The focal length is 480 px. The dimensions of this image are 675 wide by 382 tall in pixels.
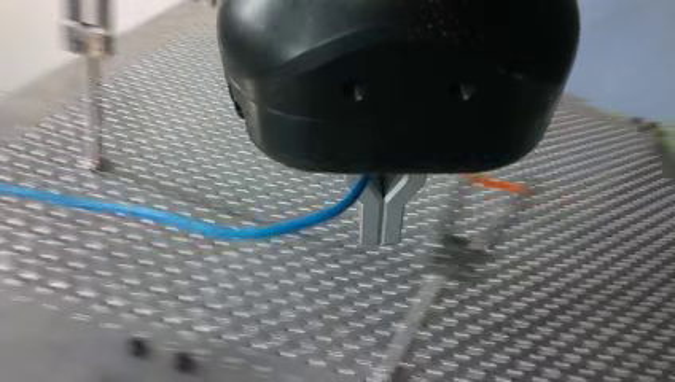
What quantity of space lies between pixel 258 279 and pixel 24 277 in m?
0.15

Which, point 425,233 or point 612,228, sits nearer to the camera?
point 425,233

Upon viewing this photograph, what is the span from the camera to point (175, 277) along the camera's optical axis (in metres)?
0.35

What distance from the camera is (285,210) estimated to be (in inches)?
17.08

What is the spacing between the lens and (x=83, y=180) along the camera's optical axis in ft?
1.32

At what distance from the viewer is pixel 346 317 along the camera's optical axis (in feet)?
1.17

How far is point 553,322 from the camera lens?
1.321 ft

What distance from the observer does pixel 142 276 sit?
34.3 cm

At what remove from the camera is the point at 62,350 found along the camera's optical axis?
28.6 cm

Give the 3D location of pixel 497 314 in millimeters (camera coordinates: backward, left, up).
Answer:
(-395, -126, -88)

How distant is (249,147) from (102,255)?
0.637 feet

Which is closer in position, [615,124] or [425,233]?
[425,233]

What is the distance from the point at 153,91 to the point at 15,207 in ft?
0.73

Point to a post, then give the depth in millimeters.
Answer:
[96,102], 383 millimeters

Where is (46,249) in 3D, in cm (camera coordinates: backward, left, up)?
(-34.1, 20.8, -3.0)

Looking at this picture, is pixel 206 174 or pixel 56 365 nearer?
pixel 56 365

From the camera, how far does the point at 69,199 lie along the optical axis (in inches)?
15.02

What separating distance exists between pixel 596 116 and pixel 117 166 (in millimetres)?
721
